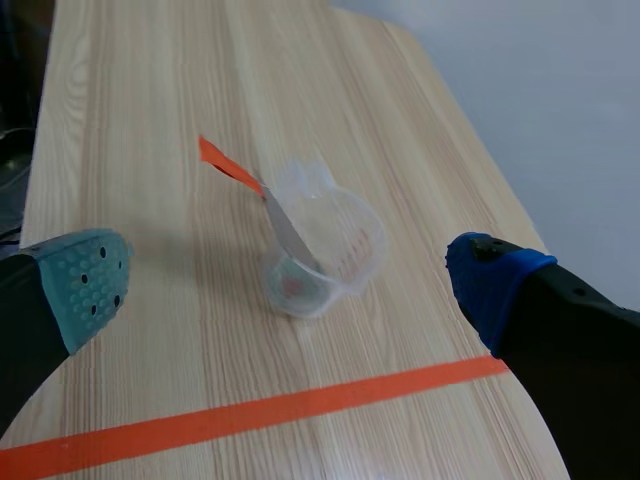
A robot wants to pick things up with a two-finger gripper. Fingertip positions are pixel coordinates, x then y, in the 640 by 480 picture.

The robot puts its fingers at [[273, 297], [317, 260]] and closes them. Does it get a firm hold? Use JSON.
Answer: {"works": true}

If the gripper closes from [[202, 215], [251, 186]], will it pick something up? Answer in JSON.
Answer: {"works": false, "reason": "misses"}

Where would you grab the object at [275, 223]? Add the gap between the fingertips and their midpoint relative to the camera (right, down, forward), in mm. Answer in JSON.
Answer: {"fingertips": [[240, 198], [318, 261]], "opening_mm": 83, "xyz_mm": [-38, -7, 319]}

